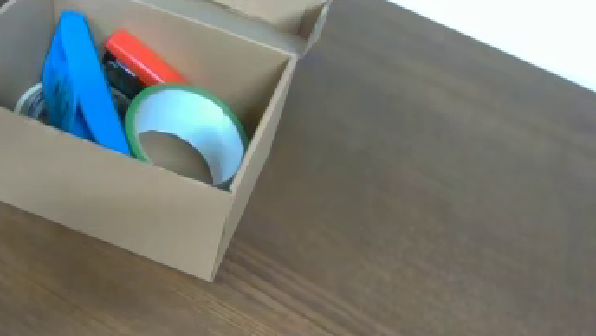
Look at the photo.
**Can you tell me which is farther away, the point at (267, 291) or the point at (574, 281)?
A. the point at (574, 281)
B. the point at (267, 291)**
A. the point at (574, 281)

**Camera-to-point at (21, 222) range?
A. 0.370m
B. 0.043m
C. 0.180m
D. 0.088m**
A. 0.370m

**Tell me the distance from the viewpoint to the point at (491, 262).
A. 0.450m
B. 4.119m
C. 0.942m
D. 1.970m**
A. 0.450m

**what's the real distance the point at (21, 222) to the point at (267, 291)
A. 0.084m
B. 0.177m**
B. 0.177m

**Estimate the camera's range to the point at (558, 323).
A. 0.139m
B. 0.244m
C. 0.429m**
C. 0.429m

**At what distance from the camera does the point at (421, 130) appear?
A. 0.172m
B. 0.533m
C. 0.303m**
B. 0.533m

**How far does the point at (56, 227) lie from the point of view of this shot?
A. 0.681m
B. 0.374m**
B. 0.374m

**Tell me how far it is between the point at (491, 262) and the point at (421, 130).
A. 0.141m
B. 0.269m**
A. 0.141m

